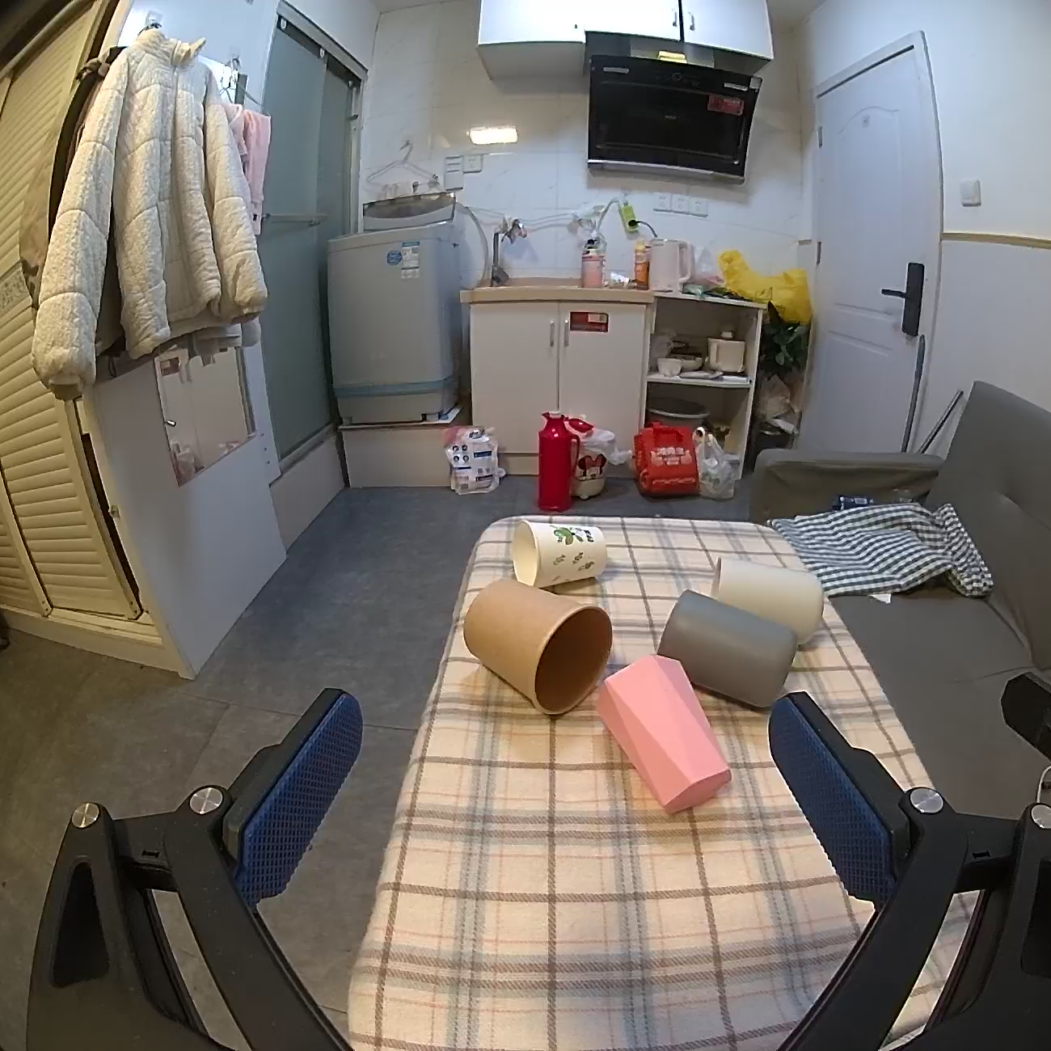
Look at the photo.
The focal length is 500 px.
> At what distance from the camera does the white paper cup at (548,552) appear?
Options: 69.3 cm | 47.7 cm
47.7 cm
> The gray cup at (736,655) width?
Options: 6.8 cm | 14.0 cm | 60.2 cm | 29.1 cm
6.8 cm
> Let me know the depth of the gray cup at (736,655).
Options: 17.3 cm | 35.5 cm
35.5 cm
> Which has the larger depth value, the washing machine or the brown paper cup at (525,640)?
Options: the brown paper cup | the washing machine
the washing machine
